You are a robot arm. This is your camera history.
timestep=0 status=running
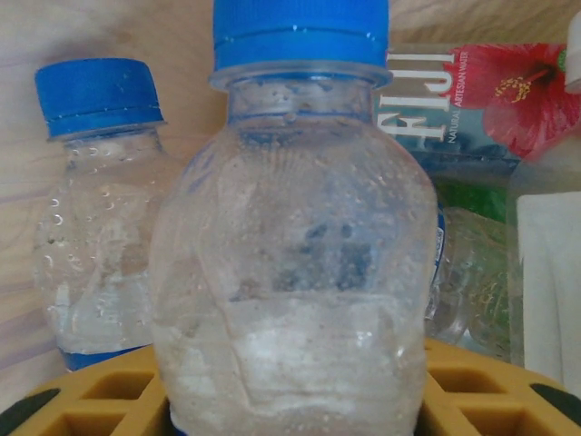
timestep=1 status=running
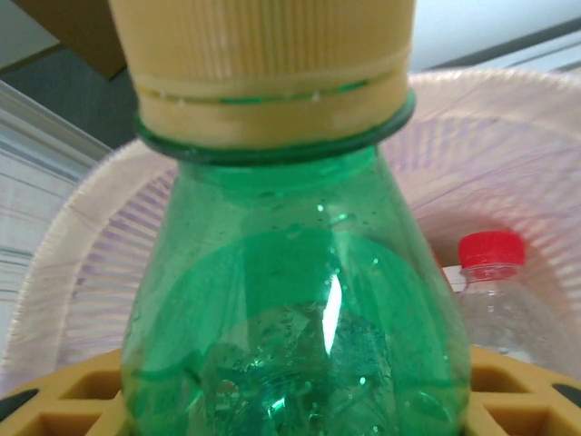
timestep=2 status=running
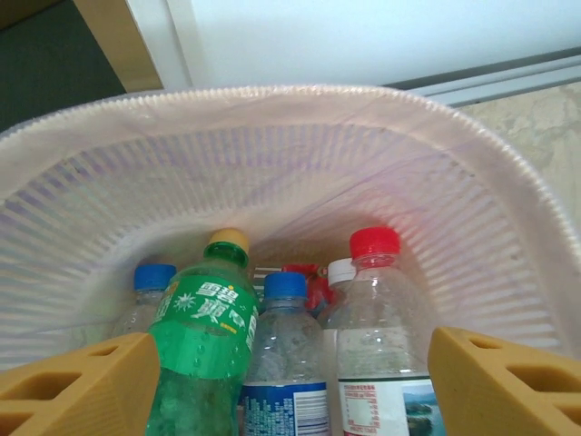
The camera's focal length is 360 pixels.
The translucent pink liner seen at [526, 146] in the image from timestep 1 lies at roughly 12.5 centimetres from the camera.
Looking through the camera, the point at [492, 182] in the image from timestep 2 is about 13.5 centimetres away.
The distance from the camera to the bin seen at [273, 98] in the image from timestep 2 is 14.4 centimetres.
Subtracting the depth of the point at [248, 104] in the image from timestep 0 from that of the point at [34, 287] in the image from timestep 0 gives 4.0 centimetres.
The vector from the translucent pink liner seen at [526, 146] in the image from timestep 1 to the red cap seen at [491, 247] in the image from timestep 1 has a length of 7.1 centimetres.
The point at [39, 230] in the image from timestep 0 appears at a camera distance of 9.5 centimetres.
